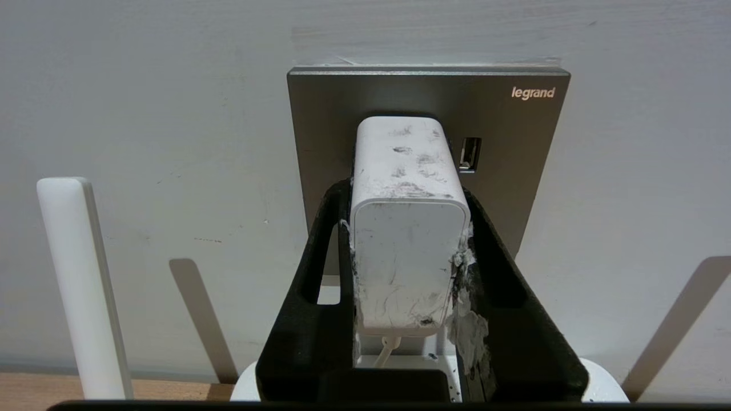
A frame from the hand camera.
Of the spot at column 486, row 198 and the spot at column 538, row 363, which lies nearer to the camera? the spot at column 538, row 363
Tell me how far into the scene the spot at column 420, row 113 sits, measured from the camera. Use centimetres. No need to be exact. 12 cm
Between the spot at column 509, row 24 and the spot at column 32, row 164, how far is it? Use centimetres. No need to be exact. 19 cm
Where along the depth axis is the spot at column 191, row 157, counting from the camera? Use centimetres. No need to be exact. 14 cm
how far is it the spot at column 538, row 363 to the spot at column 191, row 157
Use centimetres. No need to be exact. 13 cm
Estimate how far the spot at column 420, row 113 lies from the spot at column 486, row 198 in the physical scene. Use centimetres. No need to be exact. 4 cm
